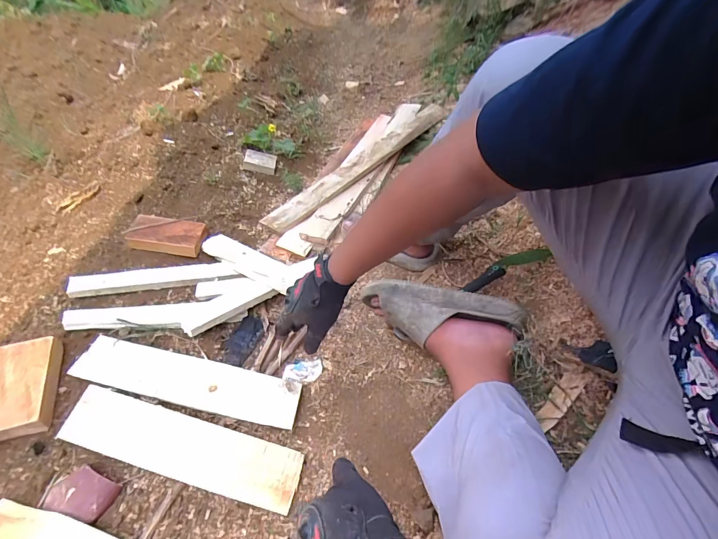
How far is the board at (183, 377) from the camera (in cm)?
66.1
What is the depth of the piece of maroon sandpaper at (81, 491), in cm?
54.1
